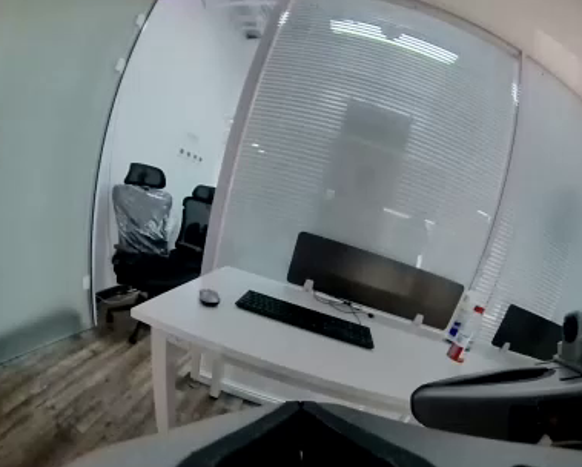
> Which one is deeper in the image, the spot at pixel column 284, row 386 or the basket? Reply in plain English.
This photo doesn't show any basket.
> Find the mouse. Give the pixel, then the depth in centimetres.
column 209, row 297, 65 centimeters
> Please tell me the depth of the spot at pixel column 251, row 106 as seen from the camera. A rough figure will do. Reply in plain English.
The photo places the spot at pixel column 251, row 106 at a depth of 109 centimeters.
